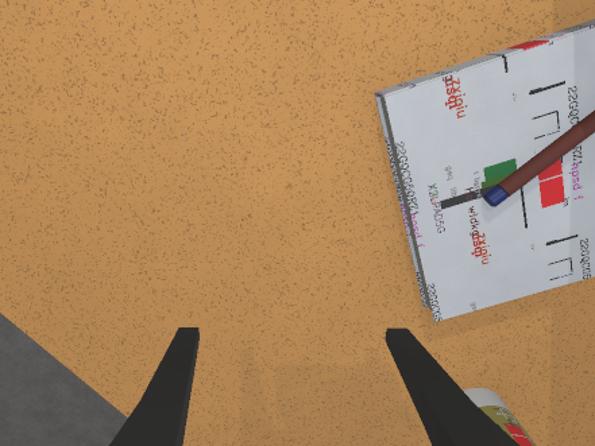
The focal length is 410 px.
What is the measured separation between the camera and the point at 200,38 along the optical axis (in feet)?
0.64

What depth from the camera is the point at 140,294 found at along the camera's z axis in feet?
0.81

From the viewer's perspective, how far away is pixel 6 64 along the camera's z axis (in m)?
0.18

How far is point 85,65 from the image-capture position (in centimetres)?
19.0

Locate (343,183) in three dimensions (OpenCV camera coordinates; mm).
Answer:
(25, -23, 236)

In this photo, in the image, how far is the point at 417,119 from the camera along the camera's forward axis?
0.21 meters

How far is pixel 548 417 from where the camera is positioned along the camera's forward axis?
1.076 feet

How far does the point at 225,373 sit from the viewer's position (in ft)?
0.91

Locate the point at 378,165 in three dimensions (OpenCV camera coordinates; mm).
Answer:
(45, -33, 234)

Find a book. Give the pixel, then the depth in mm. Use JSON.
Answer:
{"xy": [513, 121], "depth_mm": 218}

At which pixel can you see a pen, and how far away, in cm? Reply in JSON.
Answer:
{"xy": [563, 144], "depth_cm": 21.9}

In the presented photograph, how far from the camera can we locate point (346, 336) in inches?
10.95
